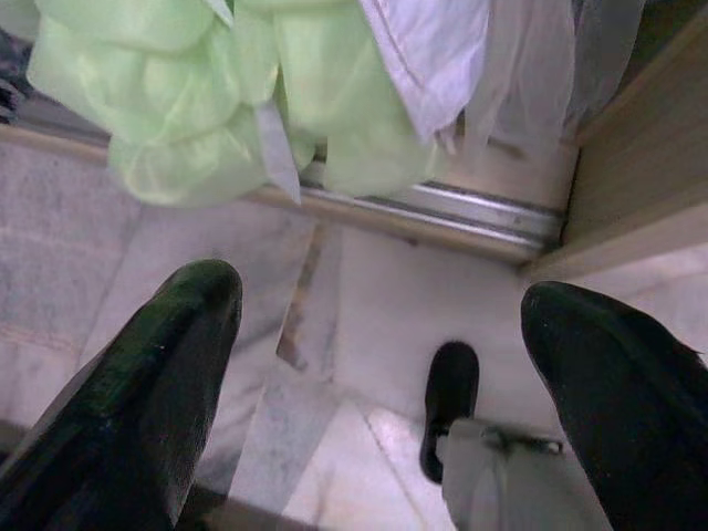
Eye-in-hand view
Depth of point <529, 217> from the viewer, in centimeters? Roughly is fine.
Somewhere near 55 centimeters.

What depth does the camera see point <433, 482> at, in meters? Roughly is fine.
Its depth is about 0.64 meters.

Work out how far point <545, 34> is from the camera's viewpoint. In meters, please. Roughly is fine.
About 0.34 meters.

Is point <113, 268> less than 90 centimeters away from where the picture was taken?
yes

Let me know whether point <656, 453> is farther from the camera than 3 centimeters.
yes

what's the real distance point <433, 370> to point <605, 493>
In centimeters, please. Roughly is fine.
Best guess: 59 centimeters.

